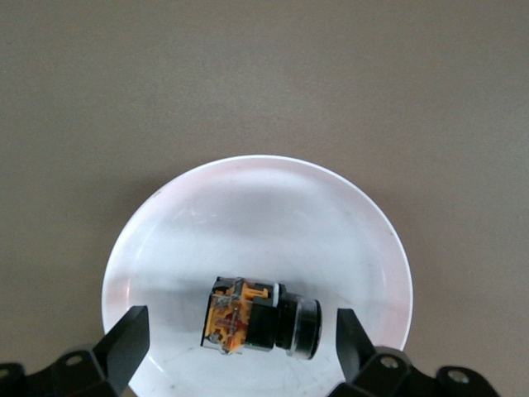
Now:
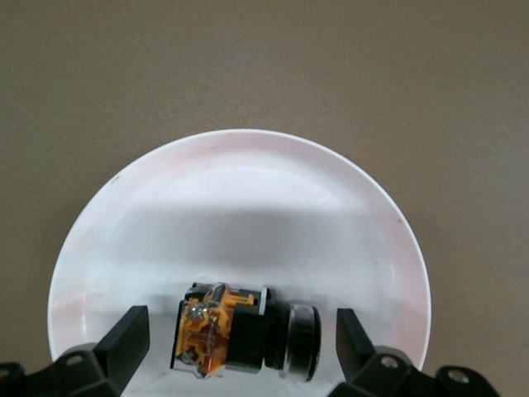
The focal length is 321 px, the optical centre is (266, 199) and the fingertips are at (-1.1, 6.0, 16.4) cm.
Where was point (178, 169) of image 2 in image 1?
[206, 184]
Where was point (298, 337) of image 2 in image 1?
[304, 325]
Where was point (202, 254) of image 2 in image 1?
[225, 252]
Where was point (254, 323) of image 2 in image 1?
[269, 314]
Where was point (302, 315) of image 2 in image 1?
[307, 307]
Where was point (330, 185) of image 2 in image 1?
[333, 200]
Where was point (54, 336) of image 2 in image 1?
[106, 310]
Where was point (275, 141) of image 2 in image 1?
[289, 164]
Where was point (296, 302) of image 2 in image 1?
[302, 295]
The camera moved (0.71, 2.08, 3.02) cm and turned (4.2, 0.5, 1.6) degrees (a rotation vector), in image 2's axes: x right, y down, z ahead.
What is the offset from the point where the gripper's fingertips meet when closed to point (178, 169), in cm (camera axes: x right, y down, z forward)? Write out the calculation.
In image 1: (206, 184)
Lens distortion: small
Corrected for the turn = (206, 184) rotated by (-4.2, -0.5, -1.6) degrees = (203, 209)
Shift in y = 209 - 169 = 40 px
Pixels from centre = 209 - 199 = 10 px
Depth = (focal length * move down - pixels from centre * move ahead) / shift = (321 * 2.08 - 10 * 3.02) / 40 = (667.68 - 30.2) / 40 = 637.48 / 40 = 15.9 cm
Right of the camera = (x - centre x) * depth / focal length = (178 - 266) * 15.9 / 321 = -4.4 cm
Down from the camera = (y - centre y) * depth / focal length = (169 - 199) * 15.9 / 321 = -1.5 cm
From the fingertips = (right, down, depth) - fingertips = (-4.4, -1.5, 15.9) - (-1.1, 6.0, 16.4) = (-3.3, -7.5, -0.5) cm
Between the fingers? no
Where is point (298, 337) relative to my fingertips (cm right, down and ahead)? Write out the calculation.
In image 1: (304, 325)
Lens distortion: small
Corrected for the turn = (304, 325) rotated by (-4.2, -0.5, -1.6) degrees = (306, 352)
Shift in y = 352 - 337 = 15 px
Pixels from centre = 352 - 199 = 153 px
Depth = (focal length * move down - pixels from centre * move ahead) / shift = (321 * 2.08 - 153 * 3.02) / 15 = (667.68 - 462.06) / 15 = 205.62 / 15 = 13.7 cm
Right of the camera = (x - centre x) * depth / focal length = (298 - 266) * 13.7 / 321 = 1.4 cm
Down from the camera = (y - centre y) * depth / focal length = (337 - 199) * 13.7 / 321 = 5.9 cm
From the fingertips = (right, down, depth) - fingertips = (1.4, 5.9, 13.7) - (-1.1, 6.0, 16.4) = (2.5, -0.1, -2.7) cm
Between the fingers? maybe
